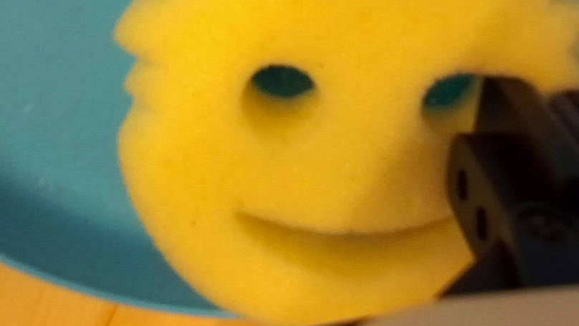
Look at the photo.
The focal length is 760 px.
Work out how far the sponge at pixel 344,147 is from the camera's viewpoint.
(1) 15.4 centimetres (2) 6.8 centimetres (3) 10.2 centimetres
1
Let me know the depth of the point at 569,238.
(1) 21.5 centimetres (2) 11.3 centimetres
2
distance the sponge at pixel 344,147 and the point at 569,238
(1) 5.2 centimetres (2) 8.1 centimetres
1
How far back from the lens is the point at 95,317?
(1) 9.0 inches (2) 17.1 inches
1
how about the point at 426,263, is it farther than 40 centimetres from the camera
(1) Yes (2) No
2
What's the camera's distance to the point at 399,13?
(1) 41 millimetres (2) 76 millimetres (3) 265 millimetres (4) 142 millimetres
4
